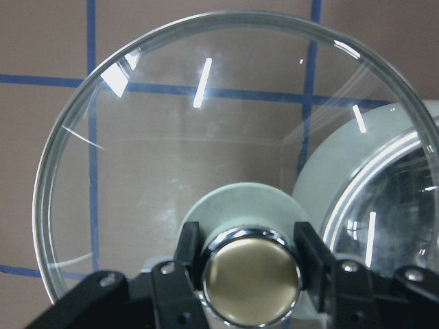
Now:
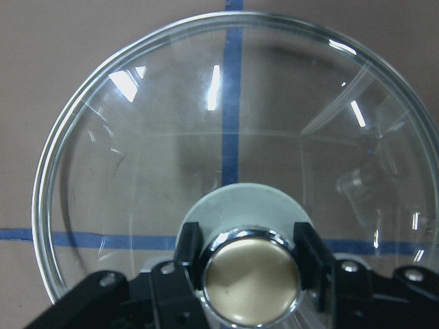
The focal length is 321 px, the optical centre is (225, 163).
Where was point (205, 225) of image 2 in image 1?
moved
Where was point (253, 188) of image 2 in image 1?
moved
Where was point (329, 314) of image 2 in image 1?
on the gripper
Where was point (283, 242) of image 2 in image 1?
moved
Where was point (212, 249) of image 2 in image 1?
moved
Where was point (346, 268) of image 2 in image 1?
on the gripper
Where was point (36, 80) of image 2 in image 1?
out of view
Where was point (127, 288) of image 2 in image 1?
on the gripper
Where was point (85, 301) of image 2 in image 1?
on the gripper
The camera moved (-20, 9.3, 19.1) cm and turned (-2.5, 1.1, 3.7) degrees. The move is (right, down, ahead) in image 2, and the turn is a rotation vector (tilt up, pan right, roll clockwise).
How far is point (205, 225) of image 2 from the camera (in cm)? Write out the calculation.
In image 1: it moved, so can't triangulate
Depth by eye: about 14.0 cm
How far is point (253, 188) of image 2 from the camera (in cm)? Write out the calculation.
In image 1: it moved, so can't triangulate
Depth by eye: about 14.9 cm
